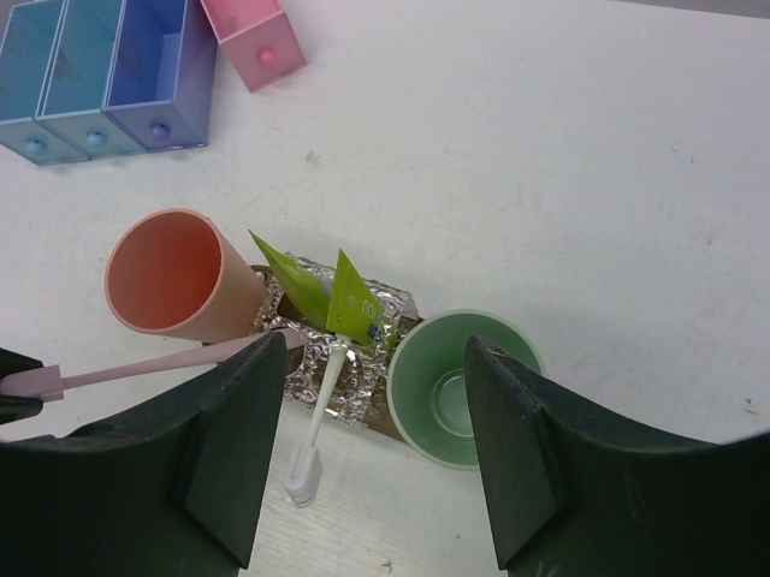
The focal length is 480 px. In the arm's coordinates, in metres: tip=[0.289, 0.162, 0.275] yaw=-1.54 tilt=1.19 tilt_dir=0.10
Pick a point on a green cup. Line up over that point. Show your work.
Green cup: at (426, 379)
Going straight down, the gripper lands at: (428, 403)
Error right in the image ≈ -0.001 m
Error up in the image ≈ 0.016 m
Image right, in the arm's axes = (cos(yaw), sin(yaw)) = (cos(-1.54), sin(-1.54)) = (0.031, -1.000)
Image up, in the arm's axes = (-sin(yaw), cos(yaw)) = (1.000, 0.031)
Move = error right × image right + error up × image up = -0.001 × (0.031, -1.000) + 0.016 × (1.000, 0.031) = (0.016, 0.001) m
Goal = tip + move = (0.289, 0.162) + (0.016, 0.001) = (0.305, 0.163) m
Length of the move = √(0.016² + 0.001²) = 0.016 m
Lined up before the move (within 0.02 m)? 0.016 < 0.02, so yes
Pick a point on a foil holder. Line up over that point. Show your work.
Foil holder: at (359, 399)
Going straight down, the gripper lands at: (428, 403)
Error right in the image ≈ -0.042 m
Error up in the image ≈ -0.002 m
Image right, in the arm's axes = (cos(yaw), sin(yaw)) = (cos(-1.54), sin(-1.54)) = (0.031, -1.000)
Image up, in the arm's axes = (-sin(yaw), cos(yaw)) = (1.000, 0.031)
Move = error right × image right + error up × image up = -0.042 × (0.031, -1.000) + (-0.002) × (1.000, 0.031) = (-0.003, 0.042) m
Goal = tip + move = (0.289, 0.162) + (-0.003, 0.042) = (0.286, 0.204) m
Length of the move = √((-0.003)² + 0.042²) = 0.042 m
Lined up before the move (within 0.02 m)? 0.042 ≥ 0.02, so no
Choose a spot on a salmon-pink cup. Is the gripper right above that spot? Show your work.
Salmon-pink cup: at (177, 281)
Going straight down, the gripper lands at: (428, 403)
Error right in the image ≈ -0.196 m
Error up in the image ≈ 0.092 m
Image right, in the arm's axes = (cos(yaw), sin(yaw)) = (cos(-1.54), sin(-1.54)) = (0.031, -1.000)
Image up, in the arm's axes = (-sin(yaw), cos(yaw)) = (1.000, 0.031)
Move = error right × image right + error up × image up = -0.196 × (0.031, -1.000) + 0.092 × (1.000, 0.031) = (0.086, 0.199) m
Goal = tip + move = (0.289, 0.162) + (0.086, 0.199) = (0.375, 0.361) m
Length of the move = √(0.086² + 0.199²) = 0.217 m
Lined up (within 0.02 m)? 0.217 ≥ 0.02, so no
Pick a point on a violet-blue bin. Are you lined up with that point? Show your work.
Violet-blue bin: at (177, 78)
Going straight down, the gripper lands at: (428, 403)
Error right in the image ≈ -0.240 m
Error up in the image ≈ 0.316 m
Image right, in the arm's axes = (cos(yaw), sin(yaw)) = (cos(-1.54), sin(-1.54)) = (0.031, -1.000)
Image up, in the arm's axes = (-sin(yaw), cos(yaw)) = (1.000, 0.031)
Move = error right × image right + error up × image up = -0.240 × (0.031, -1.000) + 0.316 × (1.000, 0.031) = (0.309, 0.250) m
Goal = tip + move = (0.289, 0.162) + (0.309, 0.250) = (0.598, 0.412) m
Length of the move = √(0.309² + 0.250²) = 0.397 m
Lined up (within 0.02 m)? 0.397 ≥ 0.02, so no
